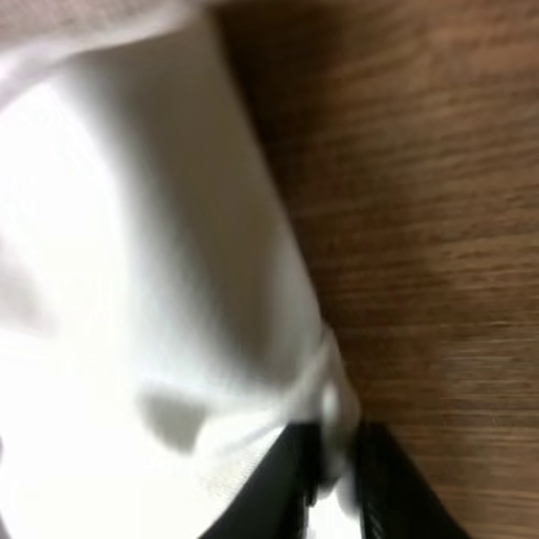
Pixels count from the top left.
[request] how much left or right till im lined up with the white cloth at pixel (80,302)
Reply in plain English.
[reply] Centering the tool tip on the white cloth at pixel (80,302) calls for a sideways translation of 5 cm left.
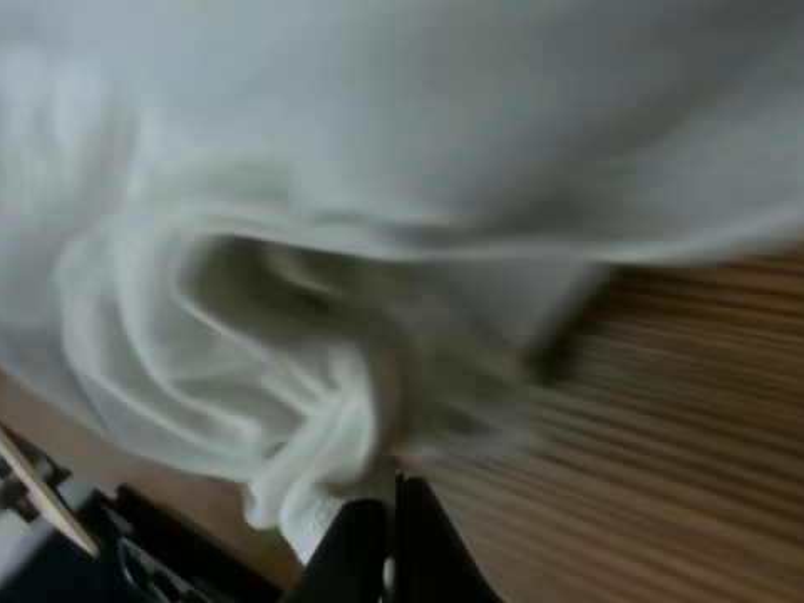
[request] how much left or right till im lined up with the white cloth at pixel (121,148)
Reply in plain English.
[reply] Centering the tool tip on the white cloth at pixel (121,148) calls for a sideways translation of 6 cm left.
